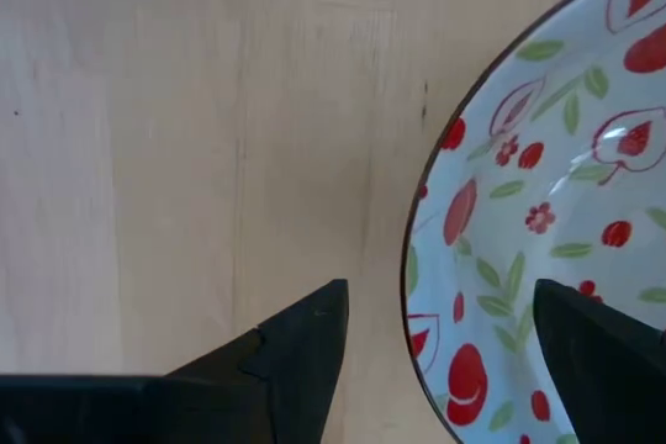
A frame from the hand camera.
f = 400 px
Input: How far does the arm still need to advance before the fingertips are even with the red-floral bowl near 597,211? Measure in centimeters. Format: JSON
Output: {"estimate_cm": 2.3}
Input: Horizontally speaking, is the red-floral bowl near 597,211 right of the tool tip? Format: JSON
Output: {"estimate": true}
